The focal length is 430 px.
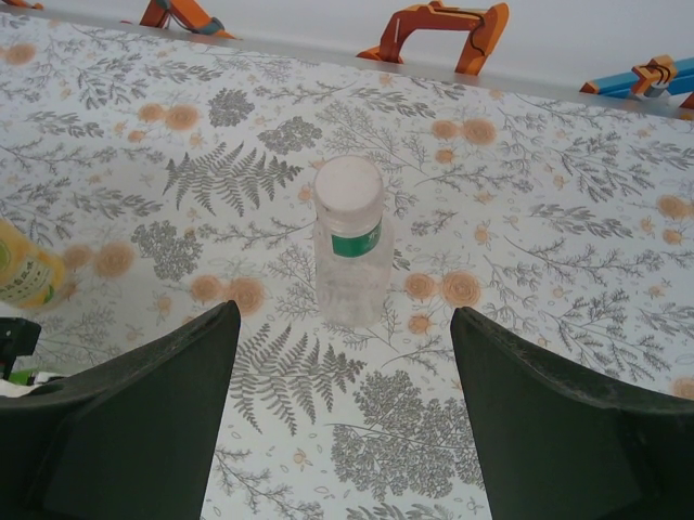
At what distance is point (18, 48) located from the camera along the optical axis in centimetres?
57.7

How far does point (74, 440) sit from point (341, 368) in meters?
0.346

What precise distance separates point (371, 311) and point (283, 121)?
0.276m

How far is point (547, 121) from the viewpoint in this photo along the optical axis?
0.511 m

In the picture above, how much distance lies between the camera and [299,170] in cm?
48.7

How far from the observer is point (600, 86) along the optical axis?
0.544 meters

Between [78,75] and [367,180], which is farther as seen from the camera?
[78,75]

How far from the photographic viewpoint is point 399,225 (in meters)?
0.456

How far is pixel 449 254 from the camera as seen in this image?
44.2 cm

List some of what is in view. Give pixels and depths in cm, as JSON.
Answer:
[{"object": "floral tabletop", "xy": [542, 217], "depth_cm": 45.7}, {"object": "slim capped bottle", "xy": [349, 255], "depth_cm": 27.4}]

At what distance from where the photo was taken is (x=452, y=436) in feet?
1.217

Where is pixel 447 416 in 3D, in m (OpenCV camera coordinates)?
(0.087, 0.141, 0.378)

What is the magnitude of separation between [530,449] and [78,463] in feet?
0.263

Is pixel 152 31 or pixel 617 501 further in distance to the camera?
pixel 152 31

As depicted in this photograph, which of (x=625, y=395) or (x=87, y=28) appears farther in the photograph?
(x=87, y=28)

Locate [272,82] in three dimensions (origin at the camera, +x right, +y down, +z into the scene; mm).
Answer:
(-98, -225, 543)

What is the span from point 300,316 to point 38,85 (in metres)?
0.474

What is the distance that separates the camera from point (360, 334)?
1.345ft
